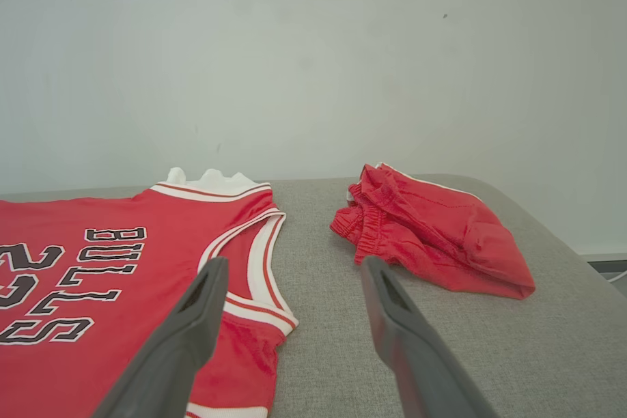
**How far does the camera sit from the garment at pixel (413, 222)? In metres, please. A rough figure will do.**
The garment at pixel (413, 222) lies at roughly 0.29 metres from the camera.

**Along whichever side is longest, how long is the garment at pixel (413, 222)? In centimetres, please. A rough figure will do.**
Taking its longest dimension, the garment at pixel (413, 222) measures about 16 centimetres.

